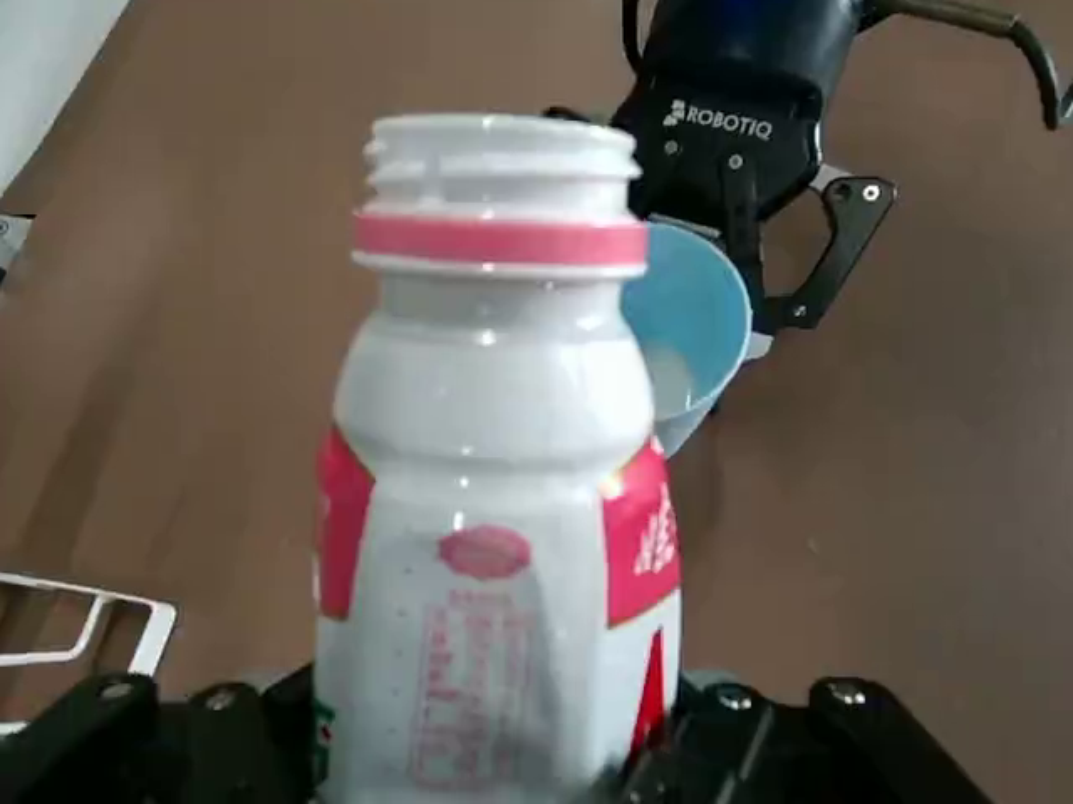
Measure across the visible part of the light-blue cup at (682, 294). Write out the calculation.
Real size ~ 6.9 cm
Opposite edges: (663, 225), (713, 406)
Apparent size = sqrt((713 - 663)**2 + (406 - 225)**2) = 188 px
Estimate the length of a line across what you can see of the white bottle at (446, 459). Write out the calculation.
Real size ~ 4.5 cm
Opposite edges: (322, 459), (661, 459)
Apparent size = 661 - 322 = 339 px
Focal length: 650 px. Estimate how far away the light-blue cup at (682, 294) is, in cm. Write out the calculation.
Distance from the camera = focal length * real size / apparent size = 650 * 6.9 / 188 = 23.9 cm
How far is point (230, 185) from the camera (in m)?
0.361
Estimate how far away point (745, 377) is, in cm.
29.9
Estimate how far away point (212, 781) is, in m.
0.077
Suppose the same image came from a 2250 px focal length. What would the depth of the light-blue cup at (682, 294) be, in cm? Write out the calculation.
Distance from the camera = focal length * real size / apparent size = 2250 * 6.9 / 188 = 82.6 cm
